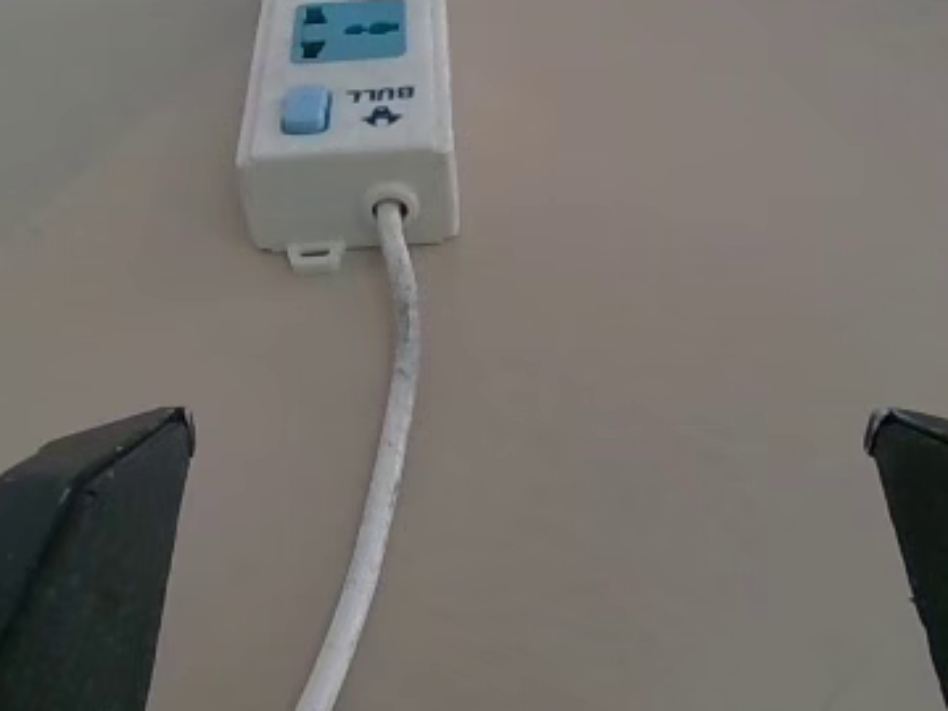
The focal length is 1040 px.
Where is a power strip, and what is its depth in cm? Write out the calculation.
Pixel: (352, 104)
Edges: (251, 76), (446, 64)
Apparent size = sqrt((446 - 251)**2 + (76 - 64)**2) = 195 px
Real size ~ 5.3 cm
Distance from the camera = focal length * real size / apparent size = 1040 * 5.3 / 195 = 28.3 cm
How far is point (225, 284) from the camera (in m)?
0.28
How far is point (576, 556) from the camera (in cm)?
21.6
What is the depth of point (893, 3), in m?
0.35
